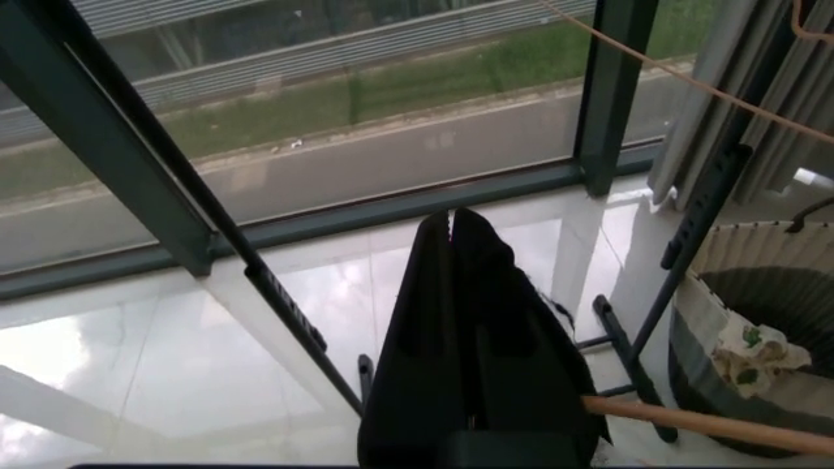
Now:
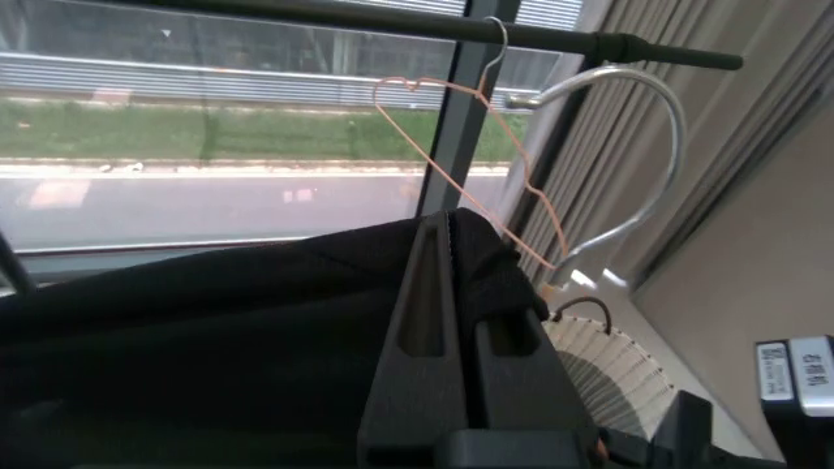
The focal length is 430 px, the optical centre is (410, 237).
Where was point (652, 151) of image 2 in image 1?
out of view
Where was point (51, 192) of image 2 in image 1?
[243, 176]
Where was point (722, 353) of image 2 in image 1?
out of view
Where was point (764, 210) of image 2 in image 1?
out of view
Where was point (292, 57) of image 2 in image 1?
[411, 4]
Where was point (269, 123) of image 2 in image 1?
[402, 75]
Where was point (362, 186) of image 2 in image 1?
[504, 121]
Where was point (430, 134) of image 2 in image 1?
[572, 46]
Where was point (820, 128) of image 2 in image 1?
out of view
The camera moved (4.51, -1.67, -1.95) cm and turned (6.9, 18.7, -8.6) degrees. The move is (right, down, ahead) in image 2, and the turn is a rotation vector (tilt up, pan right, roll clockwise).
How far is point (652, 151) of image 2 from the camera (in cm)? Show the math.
Same point in image 1: out of view, so can't triangulate
Estimated depth ≈ 149.9 cm
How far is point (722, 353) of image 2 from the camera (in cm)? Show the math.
Same point in image 1: out of view, so can't triangulate
Estimated depth ≈ 157.6 cm
